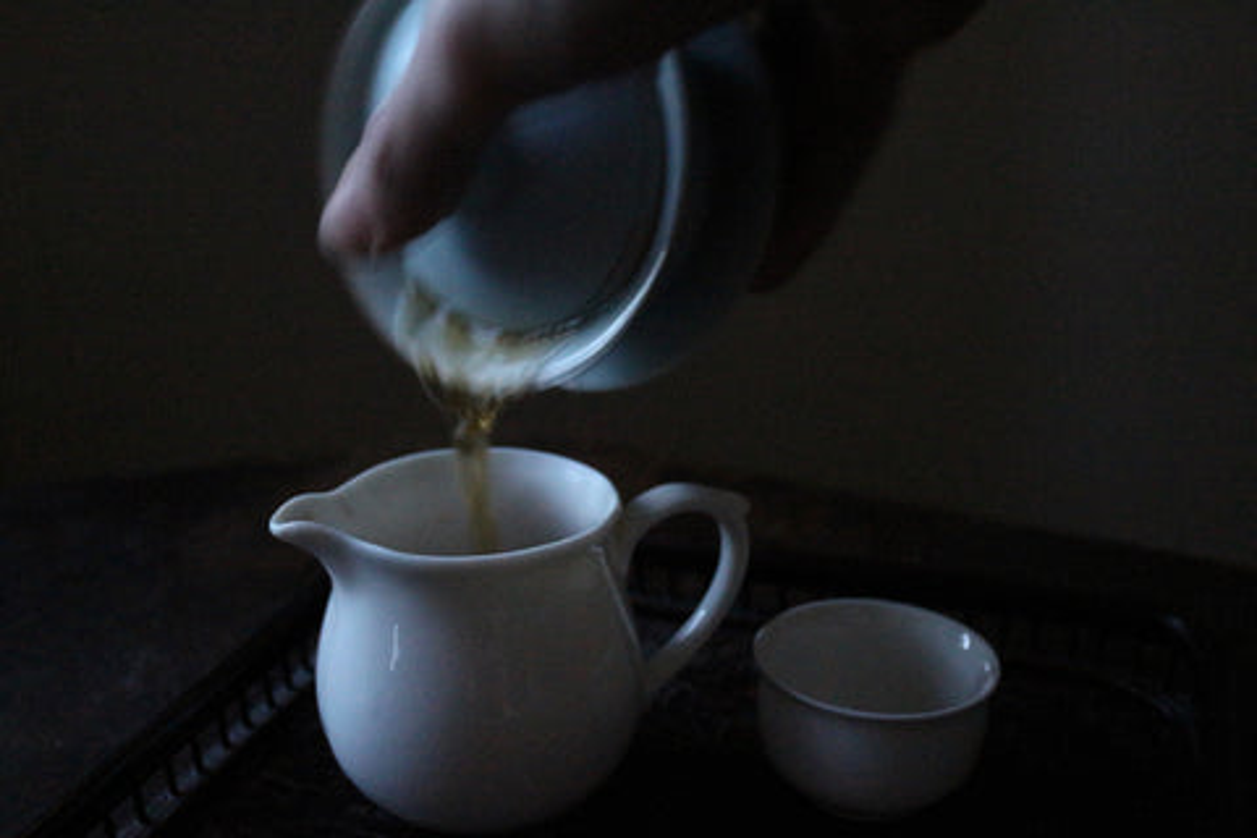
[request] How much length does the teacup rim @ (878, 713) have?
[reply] 0.061 metres
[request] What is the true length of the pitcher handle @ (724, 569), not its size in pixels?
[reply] 0.050 metres
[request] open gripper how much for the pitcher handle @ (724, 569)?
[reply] 0.032 metres
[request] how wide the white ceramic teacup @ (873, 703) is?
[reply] 0.058 metres
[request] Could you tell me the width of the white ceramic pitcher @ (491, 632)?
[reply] 0.107 metres
